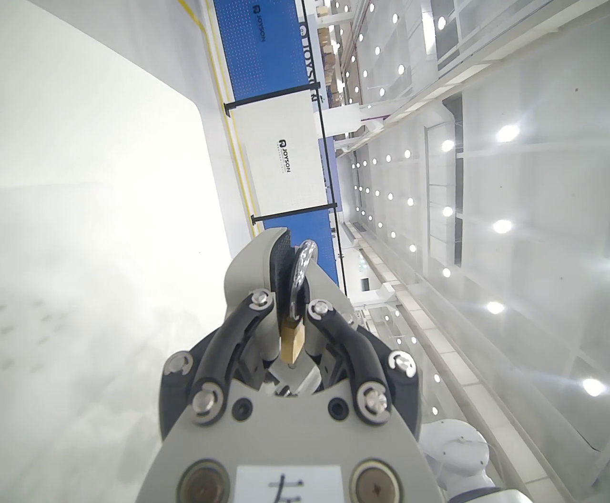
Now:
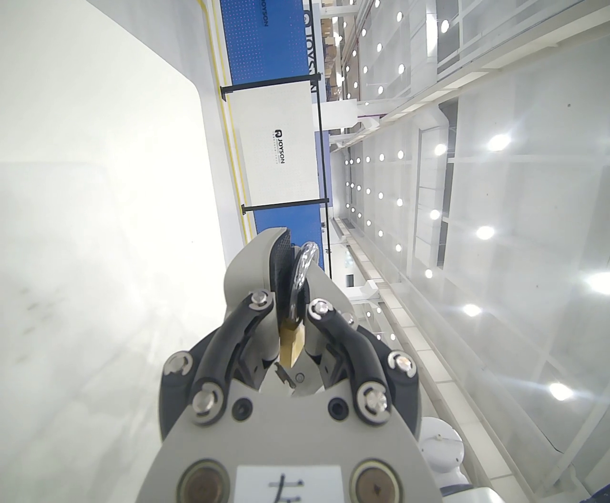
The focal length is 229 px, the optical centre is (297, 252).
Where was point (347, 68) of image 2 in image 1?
[347, 74]
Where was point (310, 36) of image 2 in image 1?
[308, 46]
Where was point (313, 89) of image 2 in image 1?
[314, 98]
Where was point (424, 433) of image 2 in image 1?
[445, 435]
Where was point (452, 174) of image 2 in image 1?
[462, 169]
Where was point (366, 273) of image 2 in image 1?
[381, 275]
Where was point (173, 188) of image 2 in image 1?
[178, 202]
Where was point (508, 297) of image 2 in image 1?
[532, 291]
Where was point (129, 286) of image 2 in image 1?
[139, 296]
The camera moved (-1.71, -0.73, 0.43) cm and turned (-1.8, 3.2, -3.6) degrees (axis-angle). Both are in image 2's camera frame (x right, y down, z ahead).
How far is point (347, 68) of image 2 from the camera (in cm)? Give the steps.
In image 1: (347, 74)
Lens distortion: too large to triangulate
Depth by eye: about 619.6 cm
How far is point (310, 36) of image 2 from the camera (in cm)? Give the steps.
In image 1: (308, 46)
Lens distortion: too large to triangulate
Depth by eye: about 217.9 cm
